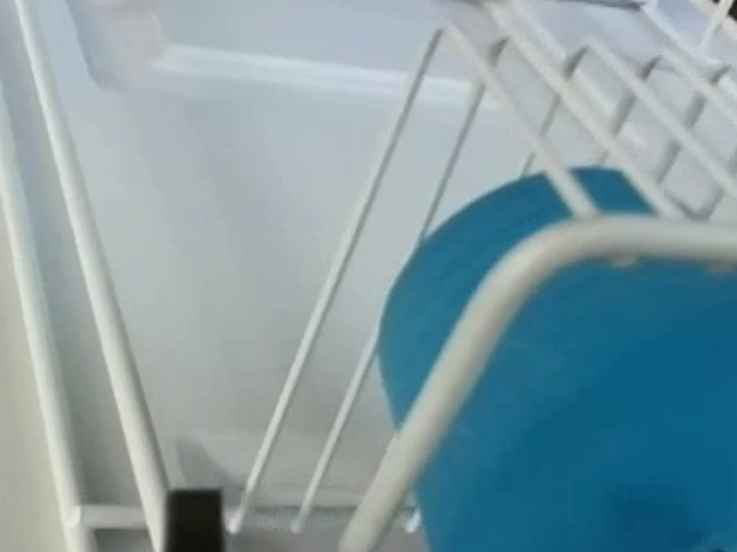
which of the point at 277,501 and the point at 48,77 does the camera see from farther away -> the point at 48,77
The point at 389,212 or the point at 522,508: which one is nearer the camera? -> the point at 522,508
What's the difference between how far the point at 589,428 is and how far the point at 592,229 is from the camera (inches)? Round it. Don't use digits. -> one inch
